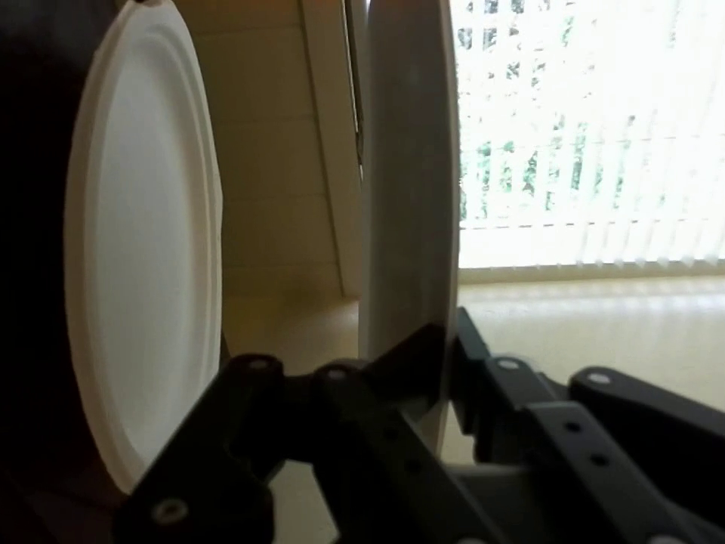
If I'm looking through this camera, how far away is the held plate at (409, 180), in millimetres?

158 mm

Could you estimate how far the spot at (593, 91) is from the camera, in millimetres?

523 mm

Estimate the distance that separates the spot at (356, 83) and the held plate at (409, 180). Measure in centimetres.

37.2 cm

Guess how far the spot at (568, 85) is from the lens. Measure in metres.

0.524 m

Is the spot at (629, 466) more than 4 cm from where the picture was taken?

Yes

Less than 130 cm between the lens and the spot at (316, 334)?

Yes

